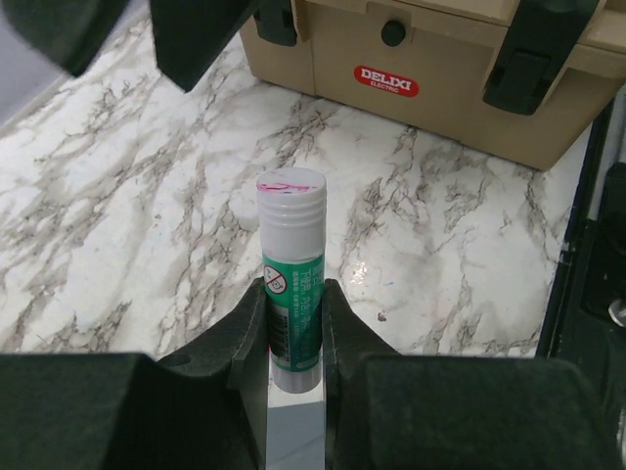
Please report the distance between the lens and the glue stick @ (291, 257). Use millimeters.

111 mm

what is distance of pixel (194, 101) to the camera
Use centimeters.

53.8 cm

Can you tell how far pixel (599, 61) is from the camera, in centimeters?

29.6 cm

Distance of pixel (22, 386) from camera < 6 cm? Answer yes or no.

yes

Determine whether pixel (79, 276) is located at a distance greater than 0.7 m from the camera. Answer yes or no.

no

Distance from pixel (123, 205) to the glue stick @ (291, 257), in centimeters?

41.4 cm

